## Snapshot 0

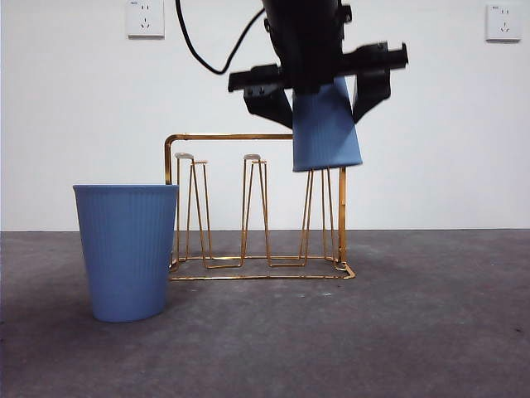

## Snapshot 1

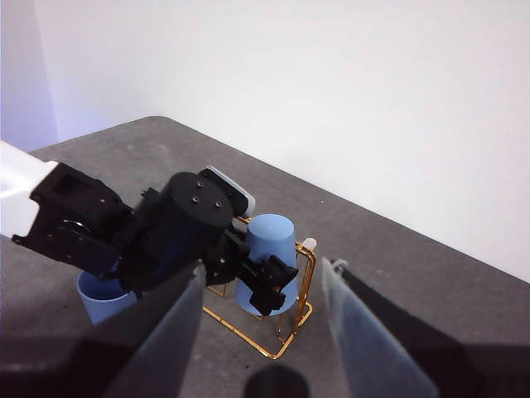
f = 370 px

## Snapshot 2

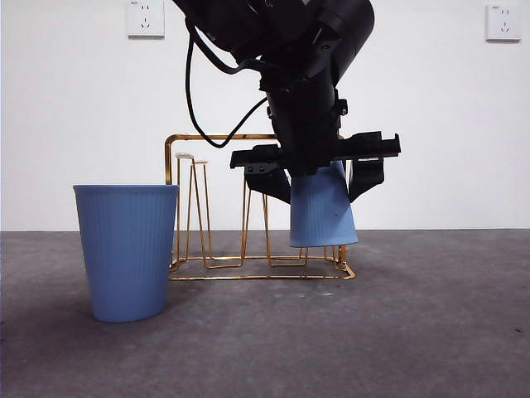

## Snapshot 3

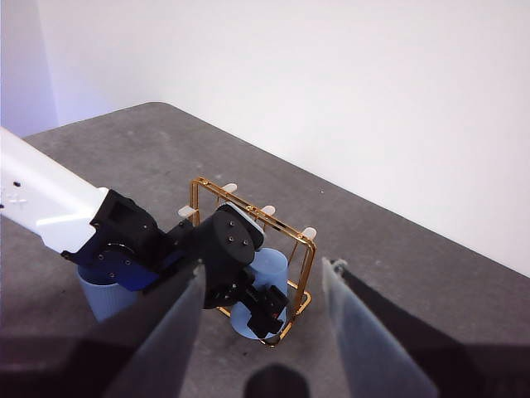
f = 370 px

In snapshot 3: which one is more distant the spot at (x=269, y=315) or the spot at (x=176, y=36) The spot at (x=176, y=36)
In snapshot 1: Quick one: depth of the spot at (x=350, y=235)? 82.5 cm
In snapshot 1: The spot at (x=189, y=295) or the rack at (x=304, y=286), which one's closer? The spot at (x=189, y=295)
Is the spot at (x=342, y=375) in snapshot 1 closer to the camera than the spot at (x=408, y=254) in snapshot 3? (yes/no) Yes
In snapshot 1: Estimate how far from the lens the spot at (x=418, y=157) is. 79.4 cm
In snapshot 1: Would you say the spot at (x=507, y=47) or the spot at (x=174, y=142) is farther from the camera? The spot at (x=174, y=142)
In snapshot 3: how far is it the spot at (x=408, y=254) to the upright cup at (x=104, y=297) 58.0 cm
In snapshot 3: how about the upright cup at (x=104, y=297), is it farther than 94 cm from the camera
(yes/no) No
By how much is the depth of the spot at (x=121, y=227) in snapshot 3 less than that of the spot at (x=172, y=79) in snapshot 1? 71.9 cm
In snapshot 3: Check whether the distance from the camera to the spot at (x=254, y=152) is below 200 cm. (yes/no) Yes
